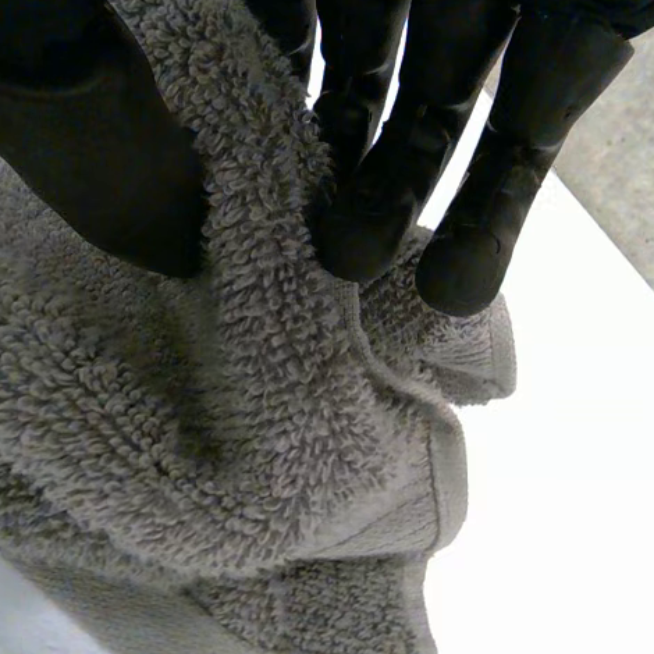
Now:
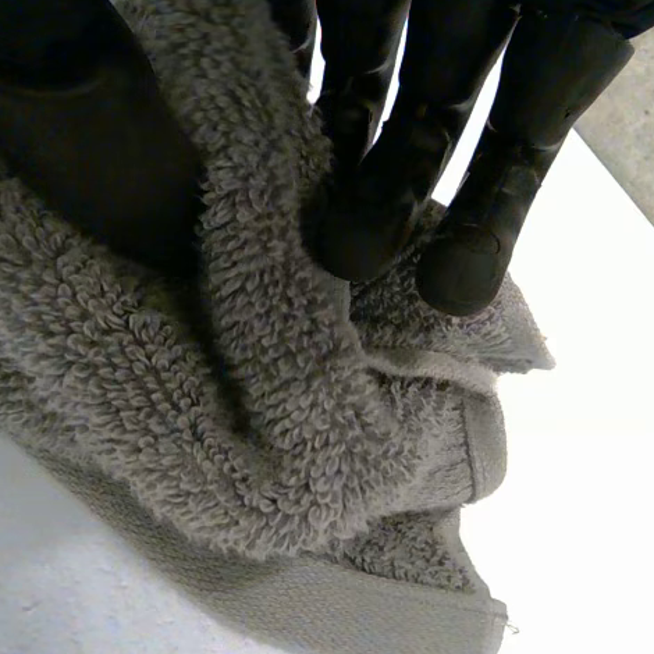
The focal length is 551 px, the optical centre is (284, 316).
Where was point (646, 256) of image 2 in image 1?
[612, 283]
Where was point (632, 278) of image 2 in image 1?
[598, 306]
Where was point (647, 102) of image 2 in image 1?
[609, 133]
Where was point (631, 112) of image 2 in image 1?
[596, 142]
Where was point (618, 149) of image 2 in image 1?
[584, 178]
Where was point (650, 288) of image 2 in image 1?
[616, 315]
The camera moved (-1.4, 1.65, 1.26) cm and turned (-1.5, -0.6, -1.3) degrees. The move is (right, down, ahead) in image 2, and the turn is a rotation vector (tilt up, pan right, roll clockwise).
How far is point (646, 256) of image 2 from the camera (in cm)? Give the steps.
Same point in image 1: (612, 283)
Lens distortion: small
Corrected for the turn = (612, 283) rotated by (1.5, 0.6, 1.3) degrees = (621, 276)
Disparity in x = 621 − 646 = -25 px
Pixels from centre = 621 − 284 = 337 px
Depth = (focal length × move right − pixels from centre × move ahead) ÷ disparity = (551 × (-1.4) − 337 × 1.26) ÷ (-25) = (-771.4 − 424.62) ÷ (-25) = -1196.02 ÷ (-25) = 47.8 cm
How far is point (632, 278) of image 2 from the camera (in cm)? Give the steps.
Same point in image 1: (598, 306)
Lens distortion: small
Corrected for the turn = (598, 306) rotated by (1.5, 0.6, 1.3) degrees = (606, 299)
Disparity in x = 606 − 632 = -26 px
Pixels from centre = 606 − 284 = 322 px
Depth = (focal length × move right − pixels from centre × move ahead) ÷ disparity = (551 × (-1.4) − 322 × 1.26) ÷ (-26) = (-771.4 − 405.72) ÷ (-26) = -1177.12 ÷ (-26) = 45.3 cm
